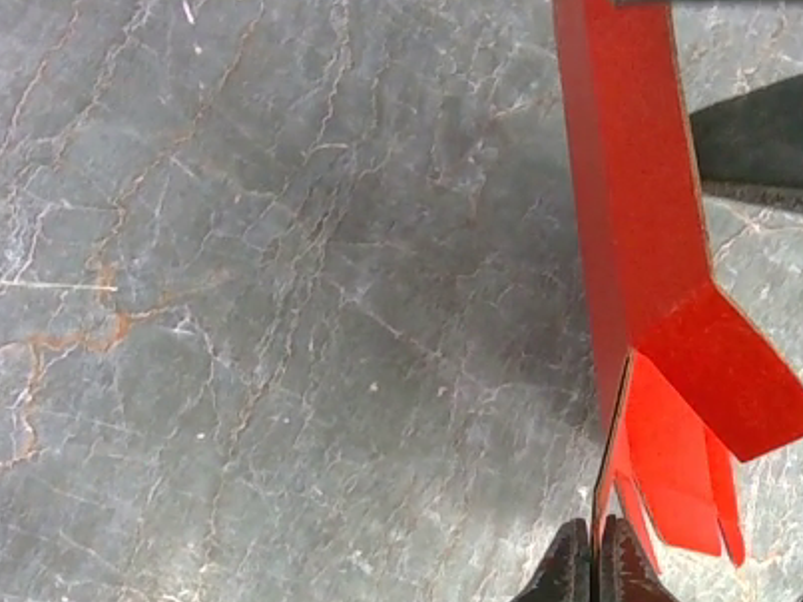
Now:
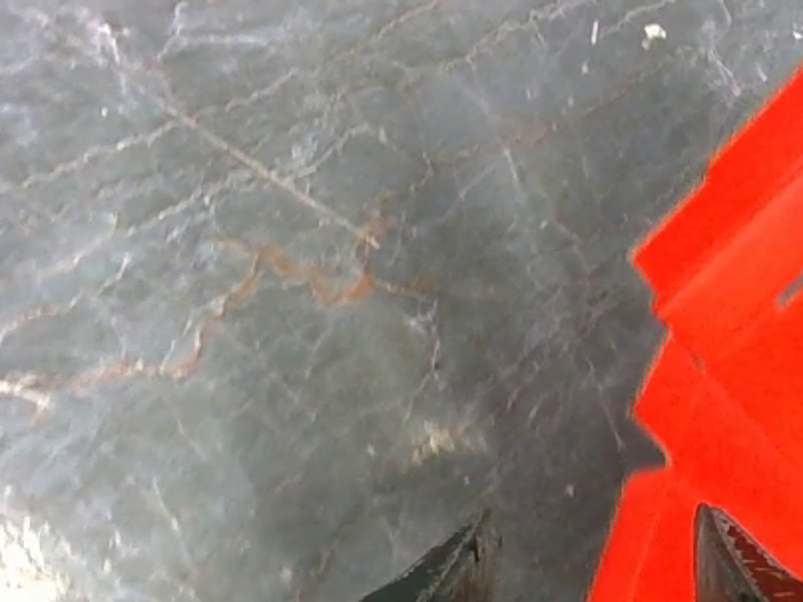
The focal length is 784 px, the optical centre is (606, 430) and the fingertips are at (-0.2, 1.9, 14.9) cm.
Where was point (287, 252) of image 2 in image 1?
[51, 330]
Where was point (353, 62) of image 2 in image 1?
[8, 160]
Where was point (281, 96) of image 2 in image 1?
out of view
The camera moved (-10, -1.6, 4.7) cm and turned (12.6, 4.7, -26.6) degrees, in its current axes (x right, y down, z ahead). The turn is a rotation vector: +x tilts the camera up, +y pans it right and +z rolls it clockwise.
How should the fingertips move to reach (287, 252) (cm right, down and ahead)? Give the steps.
In image 1: (51, 330)
Lens distortion: small
Without the rotation = (51, 330) rotated by (-12.6, -4.7, 26.6) degrees = (44, 239)
Parallax in x = 44 - 287 = -243 px
Pixels from centre = 44 - 606 = -562 px
Depth = (focal length * move right - pixels from centre * move ahead) / parallax = (784 * (-10) - (-562) * 4.7) / (-243) = (-7840 - (-2641.4)) / (-243) = -5198.6 / (-243) = 21.4 cm
Right of the camera = (x - centre x) * depth / focal length = (287 - 606) * 21.4 / 784 = -8.7 cm
Down from the camera = (y - centre y) * depth / focal length = (252 - 430) * 21.4 / 784 = -4.9 cm
Offset = (right, down, depth) - fingertips = (-8.7, -4.9, 21.4) - (-0.2, 1.9, 14.9) = (-8.5, -6.8, 6.5) cm
Between the fingers? no
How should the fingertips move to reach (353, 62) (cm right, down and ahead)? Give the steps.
In image 1: (8, 160)
Lens distortion: small
Without the rotation = (8, 160) rotated by (-12.6, -4.7, 26.6) degrees = (105, 85)
Parallax in x = 105 - 353 = -248 px
Pixels from centre = 105 - 606 = -501 px
Depth = (focal length * move right - pixels from centre * move ahead) / parallax = (784 * (-10) - (-501) * 4.7) / (-248) = (-7840 - (-2354.7)) / (-248) = -5485.3 / (-248) = 22.1 cm
Right of the camera = (x - centre x) * depth / focal length = (353 - 606) * 22.1 / 784 = -7.1 cm
Down from the camera = (y - centre y) * depth / focal length = (62 - 430) * 22.1 / 784 = -10.4 cm
Offset = (right, down, depth) - fingertips = (-7.1, -10.4, 22.1) - (-0.2, 1.9, 14.9) = (-6.9, -12.3, 7.2) cm
Between the fingers? no
